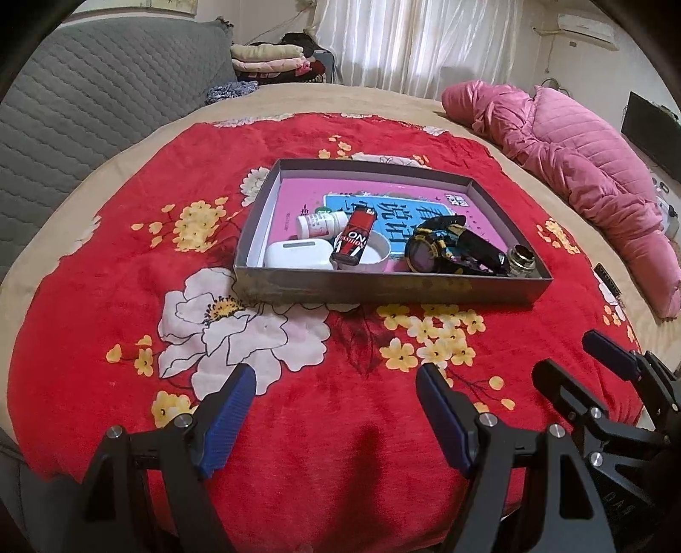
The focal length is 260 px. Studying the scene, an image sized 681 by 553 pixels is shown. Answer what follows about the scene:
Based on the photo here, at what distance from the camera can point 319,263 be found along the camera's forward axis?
20.4 cm

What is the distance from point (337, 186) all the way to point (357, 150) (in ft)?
0.492

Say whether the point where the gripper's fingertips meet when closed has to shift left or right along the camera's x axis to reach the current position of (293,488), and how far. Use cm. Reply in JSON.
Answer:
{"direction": "left", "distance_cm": 2.5}

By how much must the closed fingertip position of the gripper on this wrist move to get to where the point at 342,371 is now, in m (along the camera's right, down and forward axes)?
(0.004, 0.017, 0.047)

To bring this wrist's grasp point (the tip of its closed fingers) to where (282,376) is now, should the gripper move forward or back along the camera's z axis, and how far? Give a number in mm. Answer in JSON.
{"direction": "forward", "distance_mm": 34}

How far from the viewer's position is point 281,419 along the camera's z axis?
0.145 m

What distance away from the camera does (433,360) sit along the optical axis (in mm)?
188

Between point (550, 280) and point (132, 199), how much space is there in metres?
0.539

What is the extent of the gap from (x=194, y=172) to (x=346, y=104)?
745 mm

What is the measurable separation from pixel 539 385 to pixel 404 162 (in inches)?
15.23

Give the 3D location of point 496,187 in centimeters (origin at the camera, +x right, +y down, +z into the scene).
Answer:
(31.0, -21.6, 41.0)

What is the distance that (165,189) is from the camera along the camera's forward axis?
0.298m

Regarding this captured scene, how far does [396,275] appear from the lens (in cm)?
18.7

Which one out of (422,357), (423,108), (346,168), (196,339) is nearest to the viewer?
(196,339)

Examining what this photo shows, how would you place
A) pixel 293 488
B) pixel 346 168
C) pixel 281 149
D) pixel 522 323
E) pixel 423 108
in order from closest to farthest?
1. pixel 293 488
2. pixel 522 323
3. pixel 346 168
4. pixel 281 149
5. pixel 423 108

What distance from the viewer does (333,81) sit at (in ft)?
6.452

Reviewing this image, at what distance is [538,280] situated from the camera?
0.653 ft

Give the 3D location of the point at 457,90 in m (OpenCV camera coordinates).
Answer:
(0.515, -0.889, 0.768)

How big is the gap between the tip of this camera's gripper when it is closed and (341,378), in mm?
48

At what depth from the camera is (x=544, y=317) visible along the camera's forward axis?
21.7 cm

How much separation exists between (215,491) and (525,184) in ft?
2.633

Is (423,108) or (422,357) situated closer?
(422,357)

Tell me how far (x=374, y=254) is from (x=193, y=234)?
0.665ft

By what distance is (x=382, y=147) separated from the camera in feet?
1.456

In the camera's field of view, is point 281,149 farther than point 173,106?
No

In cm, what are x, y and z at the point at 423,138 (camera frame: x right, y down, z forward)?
(20.9, -38.9, 53.0)
